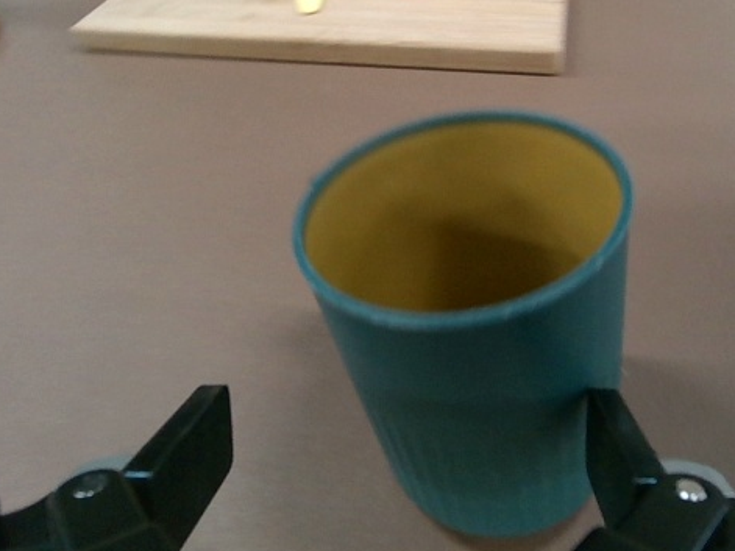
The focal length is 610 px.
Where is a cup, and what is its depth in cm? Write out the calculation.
Pixel: (461, 242)
Endpoints: (441, 523), (470, 112)
Size in pixels = √((470 − 441)² + (523 − 112)²) = 412 px
Physical size ≈ 11.7 cm
Distance = focal length × physical size ÷ size in pixels = 610 × 11.7 ÷ 412 = 17.3 cm
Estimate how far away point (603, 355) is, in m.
0.146
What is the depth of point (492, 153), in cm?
16.6
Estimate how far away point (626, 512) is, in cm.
11.4
